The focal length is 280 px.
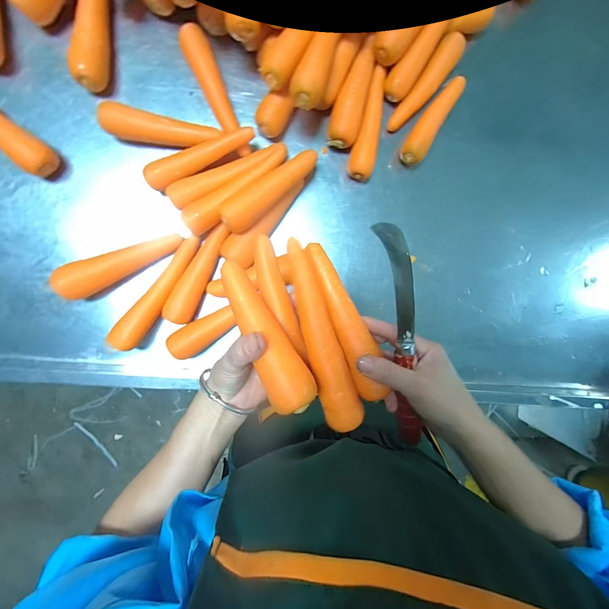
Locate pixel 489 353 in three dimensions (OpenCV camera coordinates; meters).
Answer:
(0.334, 0.089, 0.512)

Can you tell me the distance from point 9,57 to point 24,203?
20.2 centimetres

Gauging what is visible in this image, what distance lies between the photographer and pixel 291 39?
0.37 meters

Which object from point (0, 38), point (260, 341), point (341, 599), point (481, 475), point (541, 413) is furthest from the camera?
point (541, 413)

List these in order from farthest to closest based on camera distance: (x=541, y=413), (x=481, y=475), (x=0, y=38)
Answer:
(x=541, y=413), (x=0, y=38), (x=481, y=475)

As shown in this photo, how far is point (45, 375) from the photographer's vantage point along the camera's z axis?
38.8 centimetres

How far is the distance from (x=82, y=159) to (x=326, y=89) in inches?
14.23

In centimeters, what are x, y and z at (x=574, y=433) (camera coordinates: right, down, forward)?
(97.2, 46.4, 101.9)

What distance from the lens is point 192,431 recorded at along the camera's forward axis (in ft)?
0.89

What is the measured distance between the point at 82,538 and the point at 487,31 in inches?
33.43

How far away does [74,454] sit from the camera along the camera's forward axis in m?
1.18

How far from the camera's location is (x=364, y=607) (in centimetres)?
13.7

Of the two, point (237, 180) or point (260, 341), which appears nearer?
point (260, 341)

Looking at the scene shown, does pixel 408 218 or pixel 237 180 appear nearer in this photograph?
pixel 237 180

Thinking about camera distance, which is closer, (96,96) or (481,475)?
(481,475)

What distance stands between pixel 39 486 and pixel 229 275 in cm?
162.4

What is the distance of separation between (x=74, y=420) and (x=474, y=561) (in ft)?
4.95

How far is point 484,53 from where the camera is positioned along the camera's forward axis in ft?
1.56

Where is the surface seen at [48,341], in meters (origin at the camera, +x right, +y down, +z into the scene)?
(-0.379, 0.055, 0.419)

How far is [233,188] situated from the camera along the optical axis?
1.271 feet

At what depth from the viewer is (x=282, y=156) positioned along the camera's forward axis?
410 mm

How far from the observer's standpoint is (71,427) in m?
1.18

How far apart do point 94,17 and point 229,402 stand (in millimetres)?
530
